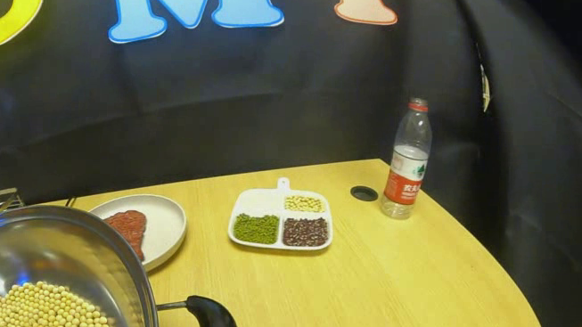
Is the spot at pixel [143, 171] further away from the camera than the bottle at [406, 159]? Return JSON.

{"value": true}

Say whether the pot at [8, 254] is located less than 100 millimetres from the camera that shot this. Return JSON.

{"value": false}

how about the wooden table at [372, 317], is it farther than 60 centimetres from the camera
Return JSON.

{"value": false}

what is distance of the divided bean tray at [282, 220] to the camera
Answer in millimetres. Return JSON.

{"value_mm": 452}

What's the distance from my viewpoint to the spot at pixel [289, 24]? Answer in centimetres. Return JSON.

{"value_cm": 56.0}

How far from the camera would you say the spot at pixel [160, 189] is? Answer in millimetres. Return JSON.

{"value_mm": 565}

